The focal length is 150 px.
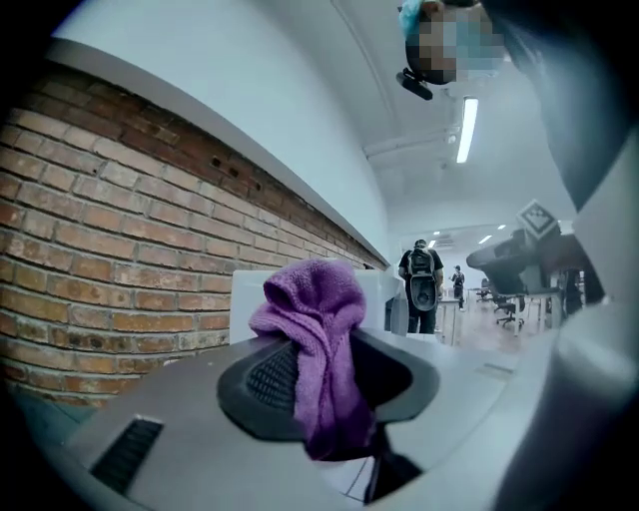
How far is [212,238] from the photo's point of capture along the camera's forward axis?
1.378ft

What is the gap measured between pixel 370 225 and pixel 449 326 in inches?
100.57

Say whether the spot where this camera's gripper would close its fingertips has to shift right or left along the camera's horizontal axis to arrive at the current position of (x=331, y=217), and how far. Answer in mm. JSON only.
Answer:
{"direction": "right", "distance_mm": 60}

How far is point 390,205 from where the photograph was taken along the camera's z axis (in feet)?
10.554

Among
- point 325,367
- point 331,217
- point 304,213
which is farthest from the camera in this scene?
point 331,217

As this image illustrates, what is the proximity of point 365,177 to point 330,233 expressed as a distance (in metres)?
1.137

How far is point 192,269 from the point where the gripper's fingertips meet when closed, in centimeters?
46.1

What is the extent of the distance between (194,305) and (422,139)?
267.8 centimetres

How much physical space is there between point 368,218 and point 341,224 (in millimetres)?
660

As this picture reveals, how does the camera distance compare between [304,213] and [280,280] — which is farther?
[304,213]

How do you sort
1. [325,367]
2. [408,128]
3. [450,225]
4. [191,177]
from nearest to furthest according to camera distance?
[325,367], [191,177], [408,128], [450,225]

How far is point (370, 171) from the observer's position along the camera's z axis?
2.111 metres

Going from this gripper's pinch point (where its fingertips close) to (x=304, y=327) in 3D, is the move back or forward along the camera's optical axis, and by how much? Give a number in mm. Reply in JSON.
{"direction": "back", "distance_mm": 21}

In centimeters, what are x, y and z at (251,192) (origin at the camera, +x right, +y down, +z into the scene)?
(-28.6, -25.4, 55.3)

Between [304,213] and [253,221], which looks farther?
[304,213]

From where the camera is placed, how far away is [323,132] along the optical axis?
0.840 meters

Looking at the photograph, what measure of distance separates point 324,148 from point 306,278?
100.0cm

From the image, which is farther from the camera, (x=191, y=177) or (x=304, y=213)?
(x=304, y=213)

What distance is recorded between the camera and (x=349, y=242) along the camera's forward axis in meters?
1.424

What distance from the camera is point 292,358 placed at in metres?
0.082

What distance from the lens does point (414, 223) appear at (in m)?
2.943

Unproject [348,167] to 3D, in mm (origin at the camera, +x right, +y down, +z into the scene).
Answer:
(235, -760, 1189)

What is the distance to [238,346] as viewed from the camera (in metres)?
0.070

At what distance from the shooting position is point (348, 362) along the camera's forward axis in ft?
0.287

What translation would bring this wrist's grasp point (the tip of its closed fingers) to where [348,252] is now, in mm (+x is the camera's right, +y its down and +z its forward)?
(244, -78, 1270)

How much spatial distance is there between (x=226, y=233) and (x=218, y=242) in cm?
4.3

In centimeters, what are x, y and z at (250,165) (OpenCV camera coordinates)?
(-30.0, -37.6, 54.3)
